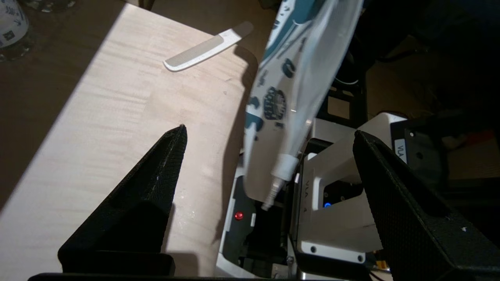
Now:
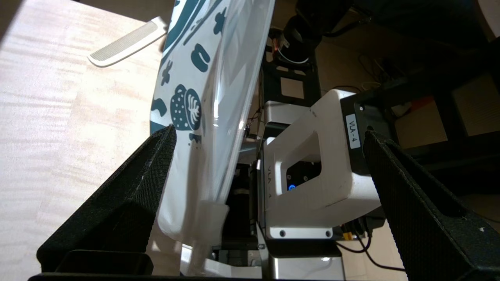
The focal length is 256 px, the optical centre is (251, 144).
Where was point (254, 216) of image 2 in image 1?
[286, 228]
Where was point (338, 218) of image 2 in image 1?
[372, 242]
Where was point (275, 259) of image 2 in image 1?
[304, 273]
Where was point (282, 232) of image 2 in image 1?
[313, 247]
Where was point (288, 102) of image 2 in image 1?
[333, 121]
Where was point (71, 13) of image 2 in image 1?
[155, 24]
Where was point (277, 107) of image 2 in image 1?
[322, 125]
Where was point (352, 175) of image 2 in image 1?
hidden
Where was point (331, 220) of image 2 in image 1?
[366, 243]
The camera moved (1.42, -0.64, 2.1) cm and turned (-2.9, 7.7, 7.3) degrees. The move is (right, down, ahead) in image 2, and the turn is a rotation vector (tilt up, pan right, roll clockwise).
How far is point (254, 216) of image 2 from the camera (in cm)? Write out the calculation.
Match in image 1: (286, 228)
Lens distortion: small
Corrected for the turn = (286, 228) rotated by (2.9, -7.7, -7.3) degrees = (260, 210)
Shift in x = 260 - 254 = 6 px, too small to triangulate
Estimated depth: about 56.3 cm
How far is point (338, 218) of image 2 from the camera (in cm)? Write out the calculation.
Match in image 1: (372, 242)
Lens distortion: small
Corrected for the turn = (372, 242) rotated by (2.9, -7.7, -7.3) degrees = (340, 210)
Shift in y = 210 - 218 = -8 px, too small to triangulate
Estimated depth: about 37.0 cm
